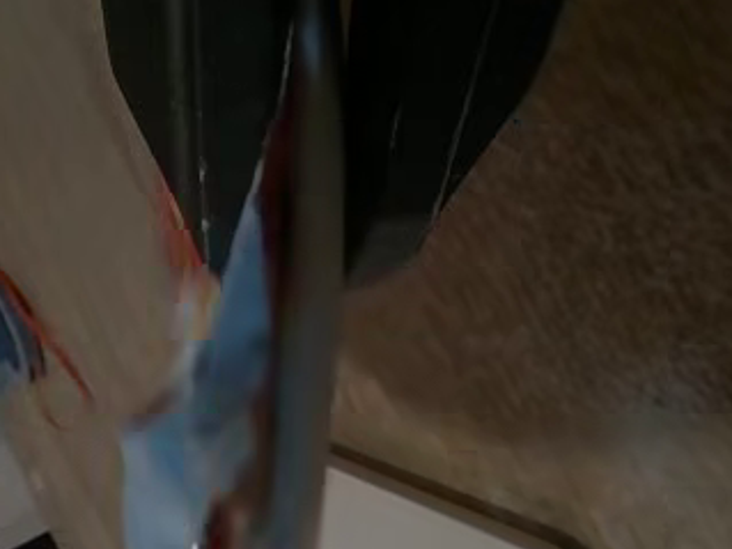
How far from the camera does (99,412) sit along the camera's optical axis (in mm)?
424

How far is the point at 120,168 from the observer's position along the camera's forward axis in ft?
0.955

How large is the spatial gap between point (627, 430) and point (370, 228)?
4.69 inches

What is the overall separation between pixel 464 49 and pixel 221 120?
19 mm

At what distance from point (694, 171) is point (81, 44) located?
0.192 m

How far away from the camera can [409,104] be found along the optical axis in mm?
72

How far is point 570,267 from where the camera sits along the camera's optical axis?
175 millimetres

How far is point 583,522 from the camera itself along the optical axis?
199mm

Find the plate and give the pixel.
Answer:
(269, 517)

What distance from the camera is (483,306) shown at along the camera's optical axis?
0.645ft

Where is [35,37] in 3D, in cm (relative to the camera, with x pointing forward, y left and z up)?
(30.2, 11.0, 7.9)

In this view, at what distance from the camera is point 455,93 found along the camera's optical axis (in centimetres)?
7.3

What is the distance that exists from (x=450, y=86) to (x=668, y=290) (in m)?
0.101

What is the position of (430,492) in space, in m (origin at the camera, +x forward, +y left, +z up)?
(0.236, -0.016, -0.056)

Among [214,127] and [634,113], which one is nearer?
[214,127]

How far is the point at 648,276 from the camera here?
0.537ft

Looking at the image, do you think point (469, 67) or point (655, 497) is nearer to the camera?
point (469, 67)

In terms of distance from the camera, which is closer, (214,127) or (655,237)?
(214,127)
